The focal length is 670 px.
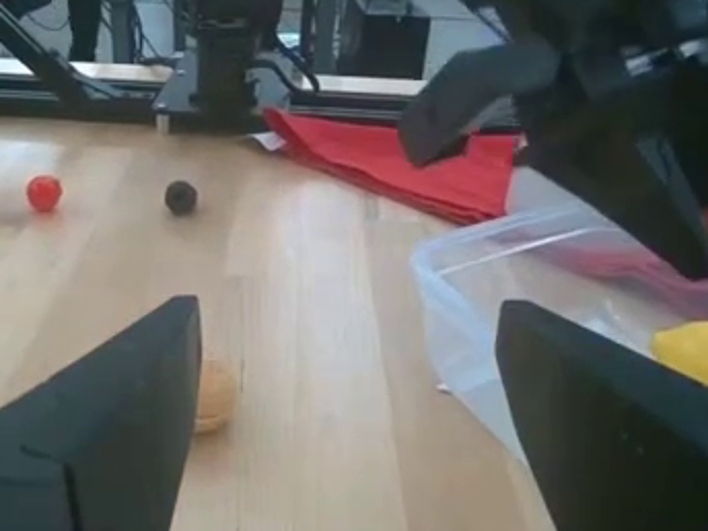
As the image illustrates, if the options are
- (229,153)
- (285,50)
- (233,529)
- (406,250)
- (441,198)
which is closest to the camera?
(233,529)

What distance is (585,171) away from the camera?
0.265 m

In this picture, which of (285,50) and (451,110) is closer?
(451,110)

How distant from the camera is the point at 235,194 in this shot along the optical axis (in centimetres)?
51.0

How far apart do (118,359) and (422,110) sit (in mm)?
182

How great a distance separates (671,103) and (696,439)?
8.30 inches

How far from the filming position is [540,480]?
0.321 feet

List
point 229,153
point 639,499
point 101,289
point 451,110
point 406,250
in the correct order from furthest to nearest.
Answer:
point 229,153
point 406,250
point 101,289
point 451,110
point 639,499

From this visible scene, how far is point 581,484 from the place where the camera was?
8.7cm

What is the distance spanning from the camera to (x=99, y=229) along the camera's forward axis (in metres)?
0.448

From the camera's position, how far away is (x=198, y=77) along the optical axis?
607 millimetres

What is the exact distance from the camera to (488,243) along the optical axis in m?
0.357

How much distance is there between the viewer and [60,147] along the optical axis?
0.551 m

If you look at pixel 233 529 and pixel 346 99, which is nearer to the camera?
pixel 233 529

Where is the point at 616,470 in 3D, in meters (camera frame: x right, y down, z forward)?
(0.029, 0.023, 0.079)

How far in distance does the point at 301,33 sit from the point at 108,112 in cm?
166.4

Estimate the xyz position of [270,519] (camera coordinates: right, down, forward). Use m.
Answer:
(-0.035, 0.103, 0.274)

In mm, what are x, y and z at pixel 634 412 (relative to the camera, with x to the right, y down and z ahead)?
(30, 15, 75)

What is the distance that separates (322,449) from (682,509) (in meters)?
0.251

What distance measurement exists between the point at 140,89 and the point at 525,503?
1.717 ft

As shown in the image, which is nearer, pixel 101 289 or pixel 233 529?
pixel 233 529

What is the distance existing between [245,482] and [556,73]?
0.204 metres

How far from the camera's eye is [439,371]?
1.168ft
